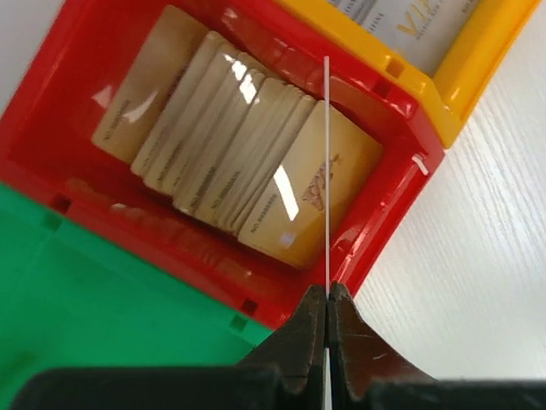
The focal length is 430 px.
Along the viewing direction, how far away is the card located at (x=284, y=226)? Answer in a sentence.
Measured from the camera, the card located at (x=284, y=226) is 24.4 centimetres away.
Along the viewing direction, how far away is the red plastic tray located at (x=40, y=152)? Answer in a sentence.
Measured from the camera, the red plastic tray located at (x=40, y=152) is 18.7 centimetres away.
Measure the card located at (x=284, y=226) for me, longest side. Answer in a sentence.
The longest visible dimension of the card located at (x=284, y=226) is 8.8 centimetres.
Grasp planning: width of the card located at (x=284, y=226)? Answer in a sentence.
Measured across, the card located at (x=284, y=226) comes to 4.7 centimetres.
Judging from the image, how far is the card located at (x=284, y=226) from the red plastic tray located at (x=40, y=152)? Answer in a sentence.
Measured in 3D, the distance from the card located at (x=284, y=226) to the red plastic tray located at (x=40, y=152) is 12.2 centimetres.
